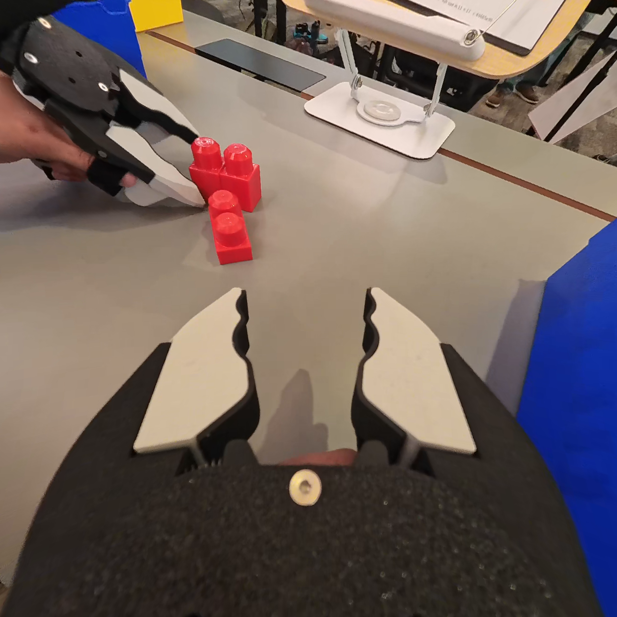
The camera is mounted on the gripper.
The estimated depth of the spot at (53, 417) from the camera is 171 millimeters.
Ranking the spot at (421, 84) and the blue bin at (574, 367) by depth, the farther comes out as the spot at (421, 84).
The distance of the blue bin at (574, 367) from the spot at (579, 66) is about 2510 millimeters.
